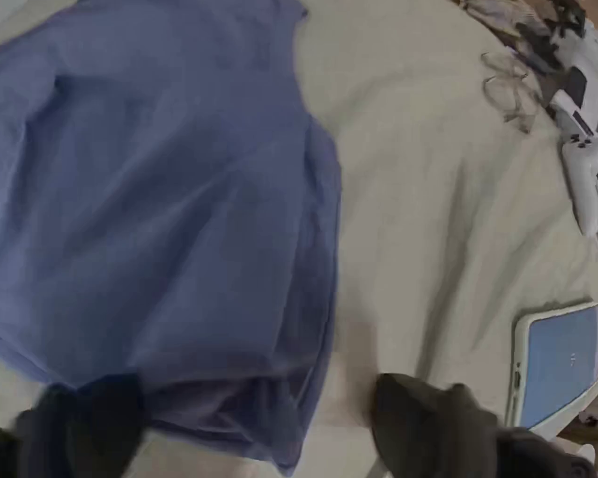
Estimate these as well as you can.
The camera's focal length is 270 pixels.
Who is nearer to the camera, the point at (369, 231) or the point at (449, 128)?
point at (369, 231)
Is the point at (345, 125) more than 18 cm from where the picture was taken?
no
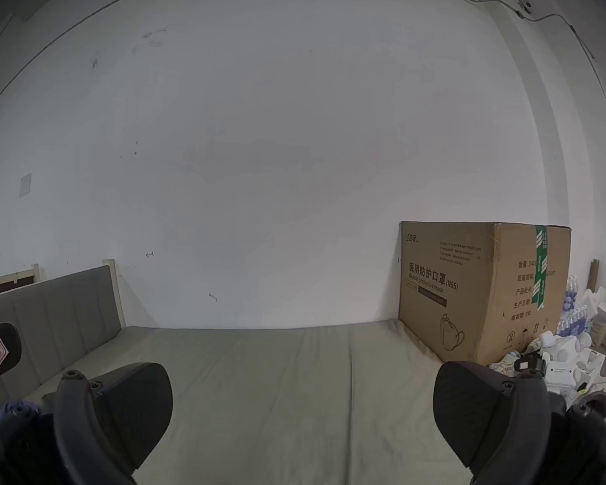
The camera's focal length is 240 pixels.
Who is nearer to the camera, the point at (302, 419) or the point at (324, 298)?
point at (302, 419)
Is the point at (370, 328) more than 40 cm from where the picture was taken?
yes
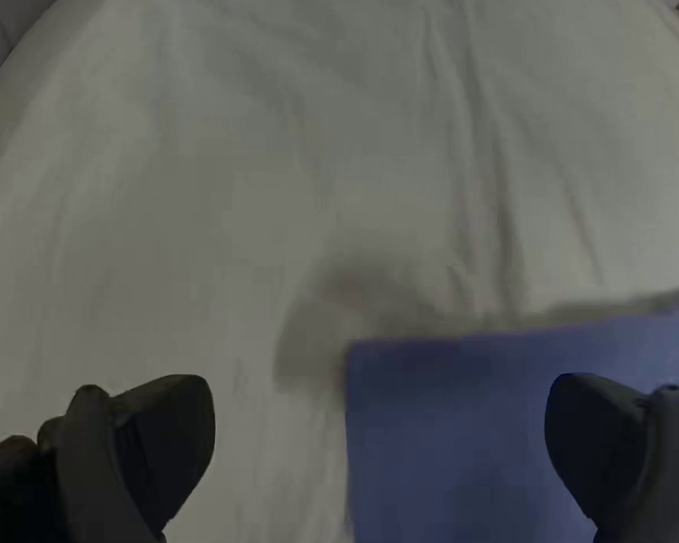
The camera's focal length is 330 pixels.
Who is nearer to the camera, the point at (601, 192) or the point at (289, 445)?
point at (289, 445)
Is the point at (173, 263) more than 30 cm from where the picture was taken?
no
